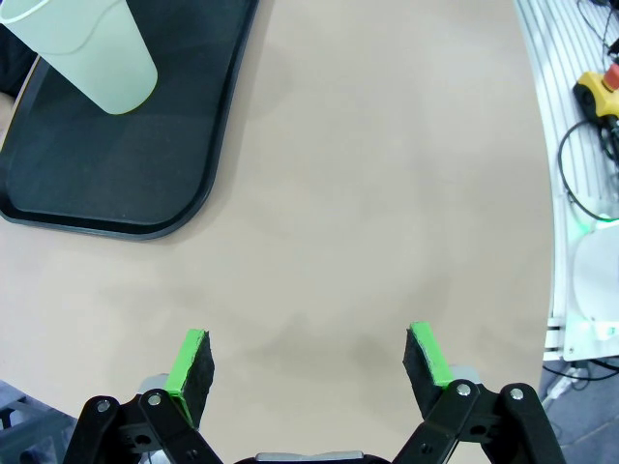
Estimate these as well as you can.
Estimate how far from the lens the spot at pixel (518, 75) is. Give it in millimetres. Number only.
299

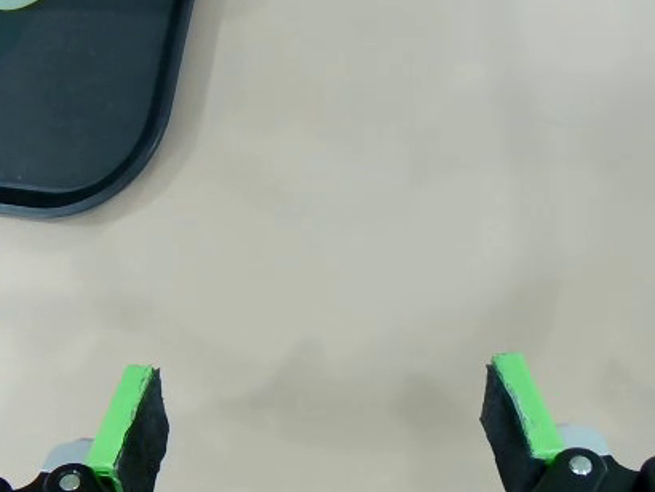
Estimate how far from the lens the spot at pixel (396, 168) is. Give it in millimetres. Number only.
271

